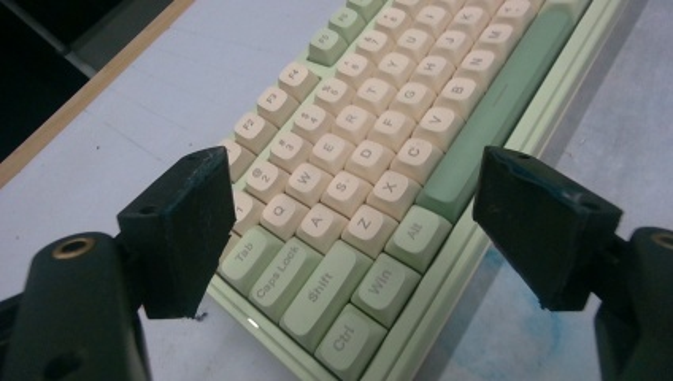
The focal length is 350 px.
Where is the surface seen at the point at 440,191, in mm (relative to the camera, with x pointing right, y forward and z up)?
(41, 135, 0)

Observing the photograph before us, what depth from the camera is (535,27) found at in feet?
0.531

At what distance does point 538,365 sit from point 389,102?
125mm

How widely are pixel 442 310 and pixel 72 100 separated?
466mm

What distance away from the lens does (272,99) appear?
184 mm

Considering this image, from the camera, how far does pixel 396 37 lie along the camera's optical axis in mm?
187

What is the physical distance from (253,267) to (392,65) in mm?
119

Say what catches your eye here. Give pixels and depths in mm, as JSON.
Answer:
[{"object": "keyboard", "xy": [373, 119], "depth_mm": 168}]

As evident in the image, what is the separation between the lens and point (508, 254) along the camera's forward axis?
91 mm

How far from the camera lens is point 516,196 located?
87 mm

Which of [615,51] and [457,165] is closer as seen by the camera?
[457,165]

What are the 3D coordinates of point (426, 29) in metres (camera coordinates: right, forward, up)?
(0.048, 0.184, 0.087)

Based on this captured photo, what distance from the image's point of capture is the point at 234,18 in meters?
0.326

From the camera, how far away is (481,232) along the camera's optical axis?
13.2 centimetres

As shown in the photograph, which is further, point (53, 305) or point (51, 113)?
point (51, 113)

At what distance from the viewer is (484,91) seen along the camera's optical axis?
0.156 m

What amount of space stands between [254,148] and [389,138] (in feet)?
0.229

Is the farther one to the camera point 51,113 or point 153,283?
point 51,113
